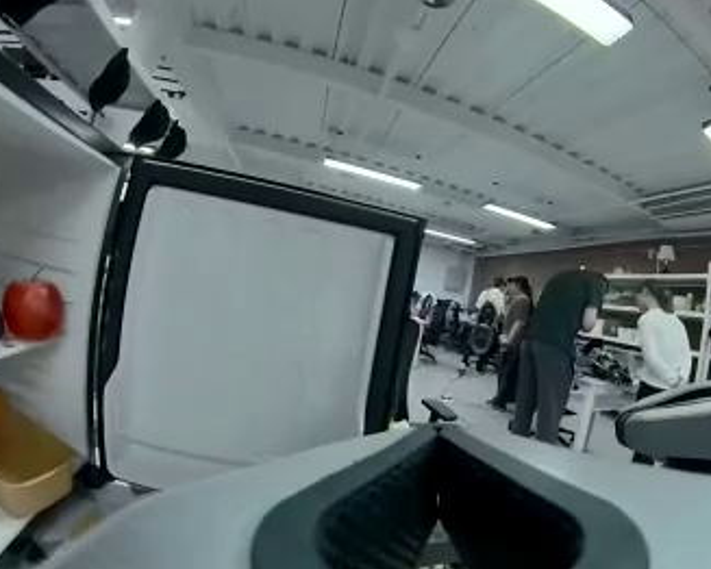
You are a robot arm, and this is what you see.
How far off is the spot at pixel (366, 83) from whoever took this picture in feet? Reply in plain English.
The spot at pixel (366, 83) sits about 8.3 ft away.

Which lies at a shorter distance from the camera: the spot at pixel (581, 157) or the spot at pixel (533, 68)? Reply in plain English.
The spot at pixel (533, 68), by the look of it.

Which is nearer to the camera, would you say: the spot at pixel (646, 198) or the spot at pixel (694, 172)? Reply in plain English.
I'd say the spot at pixel (694, 172).

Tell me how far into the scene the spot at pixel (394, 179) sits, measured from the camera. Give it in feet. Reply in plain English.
Estimated at 13.3 ft.

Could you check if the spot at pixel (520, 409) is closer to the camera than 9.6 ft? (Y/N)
Y.

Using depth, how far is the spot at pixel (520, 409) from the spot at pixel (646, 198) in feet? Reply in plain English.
The distance is about 10.7 ft.

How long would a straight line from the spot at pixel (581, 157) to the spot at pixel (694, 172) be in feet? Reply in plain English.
It comes to 4.3 ft.

